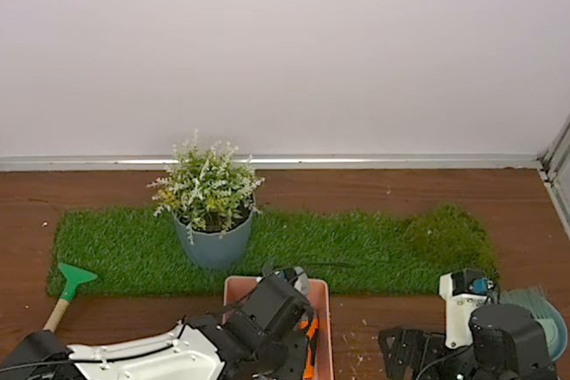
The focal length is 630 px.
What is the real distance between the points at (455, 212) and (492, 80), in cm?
25.2
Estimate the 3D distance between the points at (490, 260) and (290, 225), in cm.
33.7
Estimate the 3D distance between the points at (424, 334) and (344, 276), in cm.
32.2
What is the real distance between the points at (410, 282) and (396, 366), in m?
0.322
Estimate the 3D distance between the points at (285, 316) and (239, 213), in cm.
28.3
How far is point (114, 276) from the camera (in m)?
1.055
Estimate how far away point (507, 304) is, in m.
0.646
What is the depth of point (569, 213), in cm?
121.4
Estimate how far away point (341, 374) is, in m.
0.951
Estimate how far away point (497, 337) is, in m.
0.615
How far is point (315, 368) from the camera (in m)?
0.943
